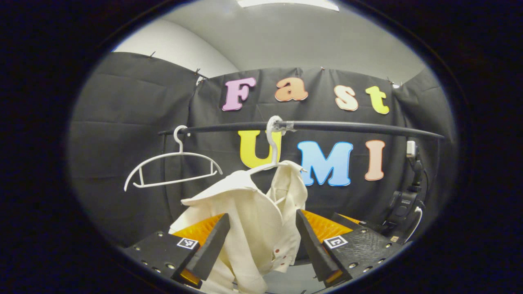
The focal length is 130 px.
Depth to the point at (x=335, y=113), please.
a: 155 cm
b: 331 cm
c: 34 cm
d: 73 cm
d

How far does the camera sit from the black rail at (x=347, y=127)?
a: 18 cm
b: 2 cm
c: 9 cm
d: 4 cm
a

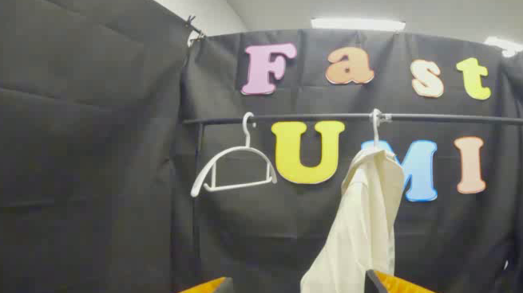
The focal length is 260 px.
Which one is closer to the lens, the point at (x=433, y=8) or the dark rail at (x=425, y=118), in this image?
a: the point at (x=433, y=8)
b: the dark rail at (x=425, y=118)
b

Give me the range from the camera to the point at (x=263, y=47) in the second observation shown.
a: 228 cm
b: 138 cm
b

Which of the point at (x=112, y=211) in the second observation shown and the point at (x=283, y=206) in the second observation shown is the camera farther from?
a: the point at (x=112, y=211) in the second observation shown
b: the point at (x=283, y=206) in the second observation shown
b

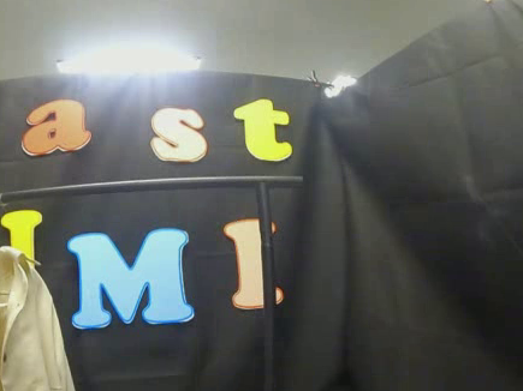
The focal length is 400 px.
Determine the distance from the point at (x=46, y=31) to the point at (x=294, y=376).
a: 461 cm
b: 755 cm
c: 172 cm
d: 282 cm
d

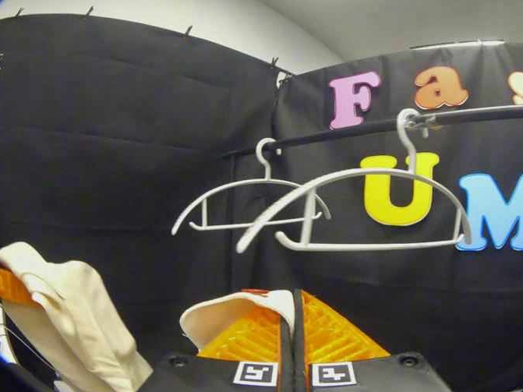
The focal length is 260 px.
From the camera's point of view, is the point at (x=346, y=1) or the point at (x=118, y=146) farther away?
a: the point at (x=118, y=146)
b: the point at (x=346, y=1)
b

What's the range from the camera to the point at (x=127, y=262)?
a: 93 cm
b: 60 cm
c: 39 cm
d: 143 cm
a

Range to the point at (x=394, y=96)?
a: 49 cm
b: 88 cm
b

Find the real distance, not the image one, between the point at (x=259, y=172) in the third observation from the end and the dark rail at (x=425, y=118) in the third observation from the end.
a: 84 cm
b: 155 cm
a

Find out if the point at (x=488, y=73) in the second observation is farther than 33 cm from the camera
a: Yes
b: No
a

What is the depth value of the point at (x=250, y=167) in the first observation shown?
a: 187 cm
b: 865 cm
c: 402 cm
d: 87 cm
d

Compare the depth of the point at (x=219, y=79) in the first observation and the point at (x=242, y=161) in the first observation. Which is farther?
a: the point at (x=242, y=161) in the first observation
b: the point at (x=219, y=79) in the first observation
b

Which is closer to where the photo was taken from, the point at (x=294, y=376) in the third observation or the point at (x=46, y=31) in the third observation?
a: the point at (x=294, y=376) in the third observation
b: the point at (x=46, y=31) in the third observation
a

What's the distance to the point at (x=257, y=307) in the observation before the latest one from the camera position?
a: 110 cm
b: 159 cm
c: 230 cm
a

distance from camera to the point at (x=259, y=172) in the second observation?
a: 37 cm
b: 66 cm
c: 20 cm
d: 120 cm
d

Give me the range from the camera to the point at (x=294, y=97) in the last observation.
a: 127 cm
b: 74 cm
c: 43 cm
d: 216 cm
a

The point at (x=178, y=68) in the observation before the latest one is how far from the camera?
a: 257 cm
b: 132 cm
b

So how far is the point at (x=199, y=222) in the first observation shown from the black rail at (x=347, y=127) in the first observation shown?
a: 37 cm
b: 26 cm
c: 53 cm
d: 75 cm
b

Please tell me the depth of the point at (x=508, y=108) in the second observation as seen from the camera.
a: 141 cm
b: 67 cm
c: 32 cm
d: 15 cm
b

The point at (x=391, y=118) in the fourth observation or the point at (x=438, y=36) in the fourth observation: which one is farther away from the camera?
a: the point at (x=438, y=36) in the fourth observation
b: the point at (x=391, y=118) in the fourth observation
a

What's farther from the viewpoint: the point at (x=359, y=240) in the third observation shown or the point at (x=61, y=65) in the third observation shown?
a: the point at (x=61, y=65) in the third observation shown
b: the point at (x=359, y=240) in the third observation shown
a

